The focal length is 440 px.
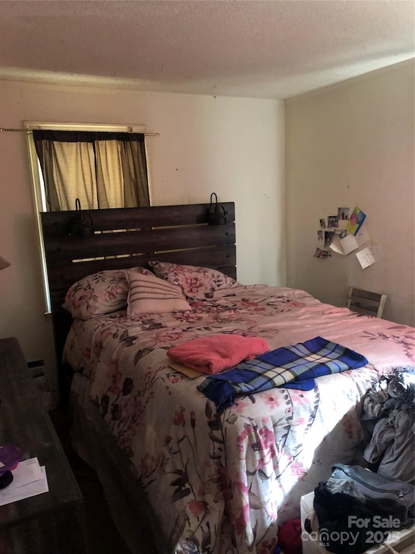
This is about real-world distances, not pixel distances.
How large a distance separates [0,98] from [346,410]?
9.41ft

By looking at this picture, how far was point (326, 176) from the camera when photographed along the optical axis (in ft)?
12.2

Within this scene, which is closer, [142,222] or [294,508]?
[294,508]

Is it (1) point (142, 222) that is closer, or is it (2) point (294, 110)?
(1) point (142, 222)

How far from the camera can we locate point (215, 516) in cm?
149

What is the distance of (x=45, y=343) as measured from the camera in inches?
128

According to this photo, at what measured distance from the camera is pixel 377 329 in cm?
237

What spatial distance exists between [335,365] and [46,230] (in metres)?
2.15

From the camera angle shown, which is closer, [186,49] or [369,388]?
[369,388]

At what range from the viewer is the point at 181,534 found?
1506 millimetres

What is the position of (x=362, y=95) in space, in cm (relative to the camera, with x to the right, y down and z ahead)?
(117, -137, 330)

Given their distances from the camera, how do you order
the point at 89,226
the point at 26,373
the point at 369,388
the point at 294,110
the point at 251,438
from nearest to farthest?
1. the point at 251,438
2. the point at 369,388
3. the point at 26,373
4. the point at 89,226
5. the point at 294,110

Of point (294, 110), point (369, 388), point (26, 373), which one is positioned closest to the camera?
point (369, 388)

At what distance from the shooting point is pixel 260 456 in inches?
59.5

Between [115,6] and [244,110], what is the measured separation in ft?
6.86

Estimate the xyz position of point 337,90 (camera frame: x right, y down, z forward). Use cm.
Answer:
(105, -150, 351)

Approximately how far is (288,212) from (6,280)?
2546mm

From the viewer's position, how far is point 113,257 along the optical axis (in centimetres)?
329

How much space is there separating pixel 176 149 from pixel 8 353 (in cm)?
205

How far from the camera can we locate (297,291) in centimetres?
323

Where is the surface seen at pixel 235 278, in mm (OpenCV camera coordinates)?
(246, 17, 3807)

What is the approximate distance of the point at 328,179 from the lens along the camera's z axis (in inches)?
146

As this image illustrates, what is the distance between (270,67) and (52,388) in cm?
279
